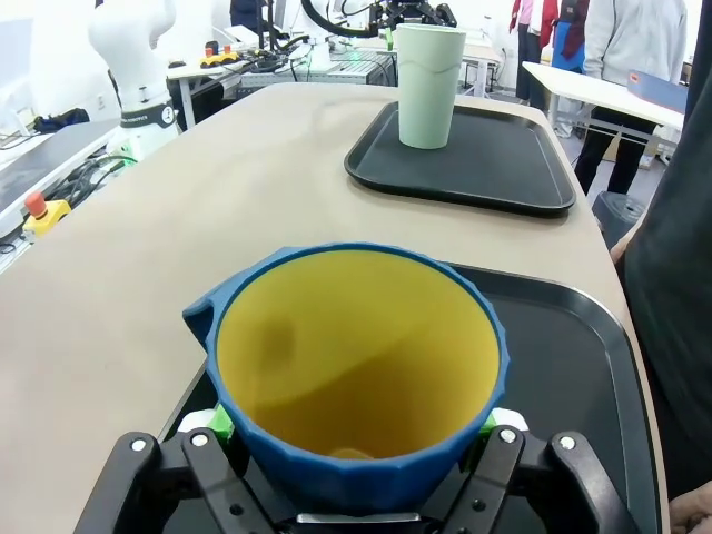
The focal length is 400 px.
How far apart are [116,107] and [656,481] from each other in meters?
3.51

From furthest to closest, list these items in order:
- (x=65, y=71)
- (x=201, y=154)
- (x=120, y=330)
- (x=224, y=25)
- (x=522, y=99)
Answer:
(x=522, y=99)
(x=224, y=25)
(x=65, y=71)
(x=201, y=154)
(x=120, y=330)

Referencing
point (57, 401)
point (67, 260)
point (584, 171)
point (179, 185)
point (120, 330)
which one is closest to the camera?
point (57, 401)

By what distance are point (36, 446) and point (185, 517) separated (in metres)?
0.12

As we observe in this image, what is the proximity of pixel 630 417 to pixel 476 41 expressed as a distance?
346.8 cm

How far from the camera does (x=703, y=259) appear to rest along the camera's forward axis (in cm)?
22.4

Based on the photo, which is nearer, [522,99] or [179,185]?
[179,185]

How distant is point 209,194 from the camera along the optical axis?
16.60 inches

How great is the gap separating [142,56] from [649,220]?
0.86 metres

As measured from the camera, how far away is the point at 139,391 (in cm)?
22.3

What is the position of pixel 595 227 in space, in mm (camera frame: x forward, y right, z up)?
(371, 251, 50)

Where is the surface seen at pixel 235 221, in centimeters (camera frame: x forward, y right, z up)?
(37.4, -11.8, 5.1)

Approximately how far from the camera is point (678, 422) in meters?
0.23

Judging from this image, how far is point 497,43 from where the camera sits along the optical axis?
3587 millimetres

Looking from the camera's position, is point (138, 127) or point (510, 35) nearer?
point (138, 127)

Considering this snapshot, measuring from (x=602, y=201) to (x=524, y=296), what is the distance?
4.933 ft

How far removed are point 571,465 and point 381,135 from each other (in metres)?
0.53

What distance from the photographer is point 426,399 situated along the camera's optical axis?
13.8cm

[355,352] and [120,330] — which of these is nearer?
[355,352]

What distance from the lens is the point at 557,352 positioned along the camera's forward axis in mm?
244

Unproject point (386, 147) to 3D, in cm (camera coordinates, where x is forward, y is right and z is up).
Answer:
(51.0, 3.9, 16.8)

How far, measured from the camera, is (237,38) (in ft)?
7.74

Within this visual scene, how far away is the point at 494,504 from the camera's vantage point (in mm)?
70
